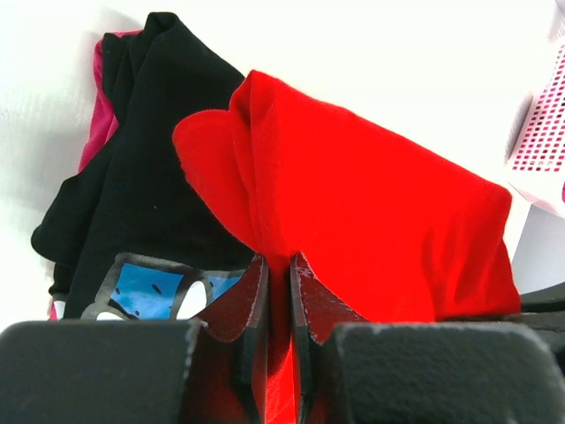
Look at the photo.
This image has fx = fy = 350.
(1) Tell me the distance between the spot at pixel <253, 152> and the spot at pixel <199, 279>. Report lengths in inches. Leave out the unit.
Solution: 5.9
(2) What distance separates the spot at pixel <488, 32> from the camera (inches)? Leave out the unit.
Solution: 19.9
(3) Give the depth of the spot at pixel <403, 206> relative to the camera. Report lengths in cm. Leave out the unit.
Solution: 19.7
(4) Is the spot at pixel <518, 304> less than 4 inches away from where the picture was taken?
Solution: no
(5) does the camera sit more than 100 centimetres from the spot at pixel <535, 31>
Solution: no
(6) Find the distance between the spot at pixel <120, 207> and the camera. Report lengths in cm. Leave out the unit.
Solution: 21.1
